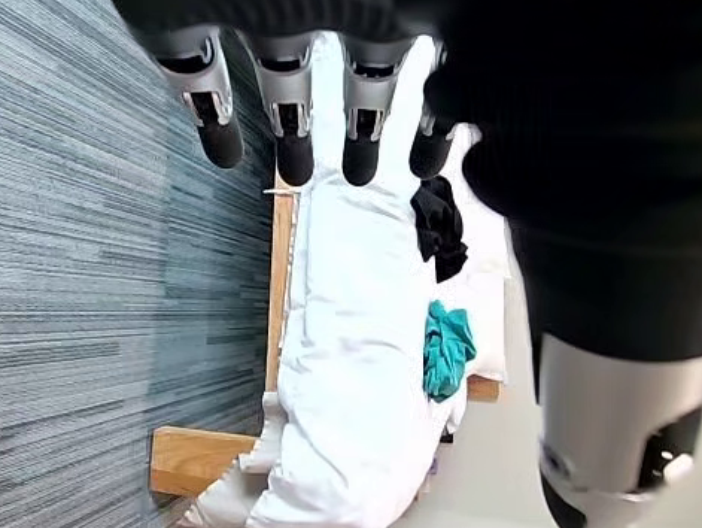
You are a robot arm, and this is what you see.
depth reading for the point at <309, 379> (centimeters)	87.7
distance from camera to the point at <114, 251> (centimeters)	85.4
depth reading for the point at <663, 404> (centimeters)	8.4
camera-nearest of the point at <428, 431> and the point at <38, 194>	point at <38, 194>
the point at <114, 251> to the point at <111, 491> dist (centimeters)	42.9
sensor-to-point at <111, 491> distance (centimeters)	84.4
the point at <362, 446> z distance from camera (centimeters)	84.0
